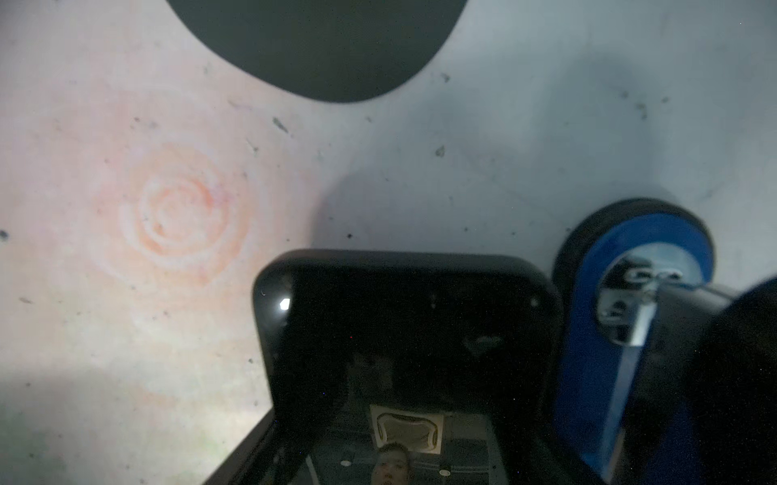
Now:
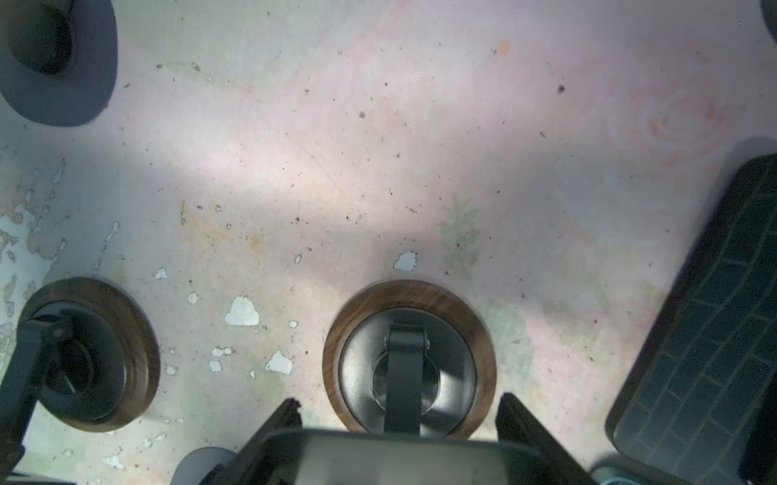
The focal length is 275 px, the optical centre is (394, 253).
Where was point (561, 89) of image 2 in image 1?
[0, 235]
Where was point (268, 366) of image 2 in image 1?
out of view
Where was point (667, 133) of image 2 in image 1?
[171, 242]
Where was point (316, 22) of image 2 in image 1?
out of view
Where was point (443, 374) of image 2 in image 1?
out of view
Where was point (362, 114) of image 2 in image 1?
out of view
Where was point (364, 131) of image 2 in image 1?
out of view
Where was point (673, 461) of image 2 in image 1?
out of view
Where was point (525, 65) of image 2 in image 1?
out of view
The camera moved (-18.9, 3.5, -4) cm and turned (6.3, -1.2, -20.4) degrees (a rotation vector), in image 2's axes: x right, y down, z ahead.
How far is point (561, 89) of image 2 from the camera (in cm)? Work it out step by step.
Match in image 1: (0, 235)
Lens distortion: small, but non-square pixels can throw off triangulation
Depth ≈ 12.9 cm
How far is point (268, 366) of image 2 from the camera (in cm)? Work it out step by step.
Match in image 1: out of view, so can't triangulate
Depth ≈ 16.3 cm
